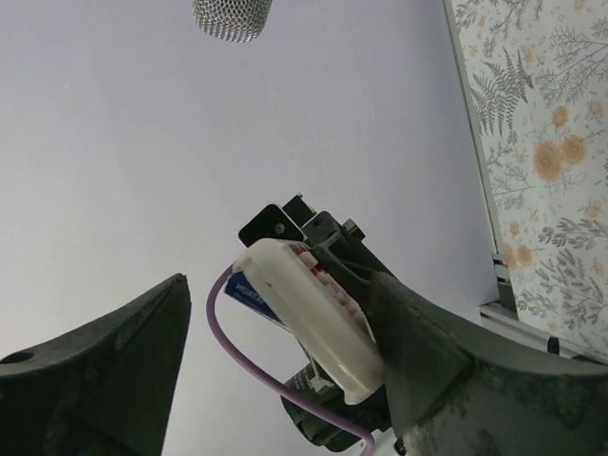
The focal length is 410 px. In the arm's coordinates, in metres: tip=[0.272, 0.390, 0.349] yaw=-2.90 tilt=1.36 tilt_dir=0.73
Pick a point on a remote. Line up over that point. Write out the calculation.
Remote: pixel (314, 321)
Going straight down, the gripper lands: right of the image
Offset right in the image: about 0.017 m (as if seen from straight overhead; perspective puts the point's pixel left of the landing spot)
Offset up in the image: about 0.038 m
Image right, in the arm's axes = (cos(yaw), sin(yaw)) = (cos(-2.90), sin(-2.90)) = (-0.971, -0.239)
Image up, in the arm's axes = (-sin(yaw), cos(yaw)) = (0.239, -0.971)
Move = offset right * image right + offset up * image up = 0.017 * (-0.971, -0.239) + 0.038 * (0.239, -0.971) = (-0.007, -0.041) m
Goal = tip + move = (0.272, 0.390) + (-0.007, -0.041) = (0.265, 0.349) m
Distance to move = sqrt((-0.007)^2 + (-0.041)^2) = 0.042 m
Lined up already (within 0.02 m)? 0.042 >= 0.02, so no
